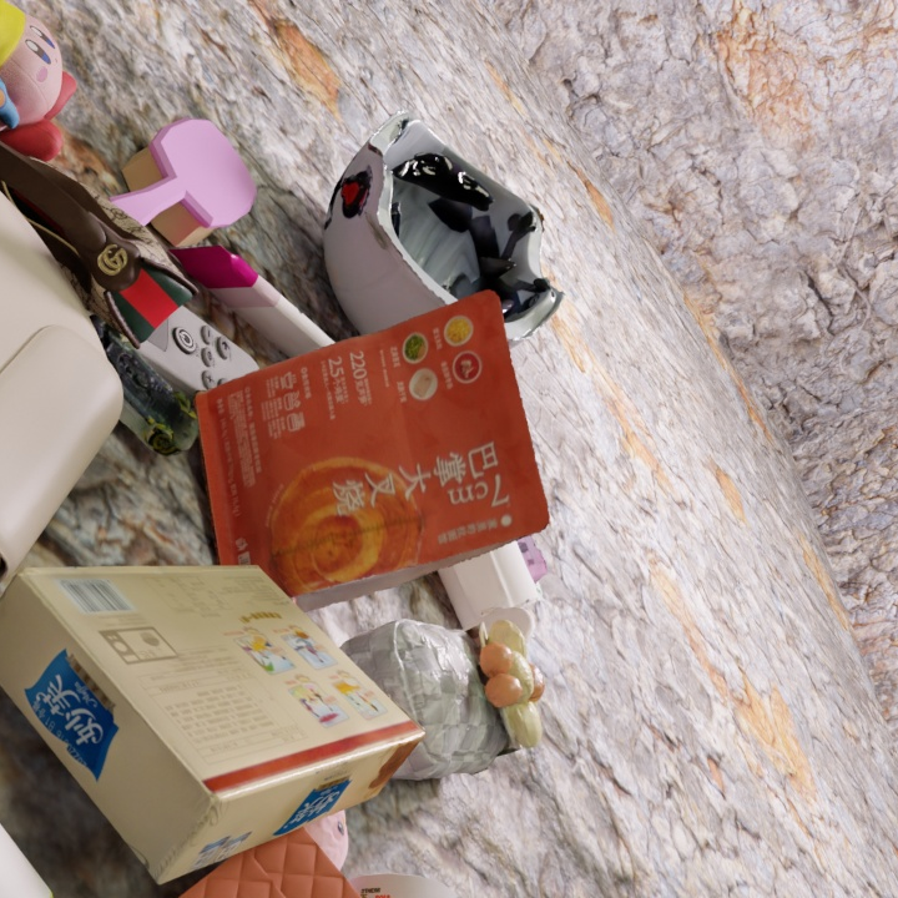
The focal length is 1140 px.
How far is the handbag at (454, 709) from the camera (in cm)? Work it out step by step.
Opposite edges: (362, 670), (537, 670)
Real size ≈ 12.4 cm
Apparent size = 537 - 362 = 175 px
Distance = focal length × real size / apparent size = 1140 × 12.4 / 175 = 80.8 cm
